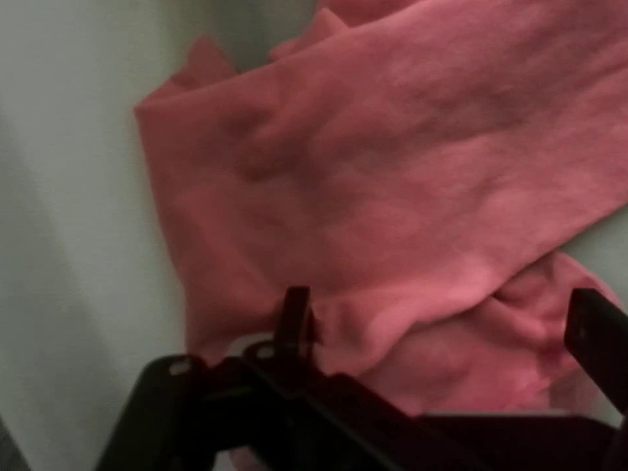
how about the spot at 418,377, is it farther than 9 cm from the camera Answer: yes
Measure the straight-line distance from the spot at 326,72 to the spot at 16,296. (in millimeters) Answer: about 93 mm
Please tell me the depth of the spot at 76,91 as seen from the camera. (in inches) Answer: about 4.9 in
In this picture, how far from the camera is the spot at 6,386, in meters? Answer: about 0.112 m
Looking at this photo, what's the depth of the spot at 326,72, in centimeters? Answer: about 13.4 cm
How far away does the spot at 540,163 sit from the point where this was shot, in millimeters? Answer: about 145 mm
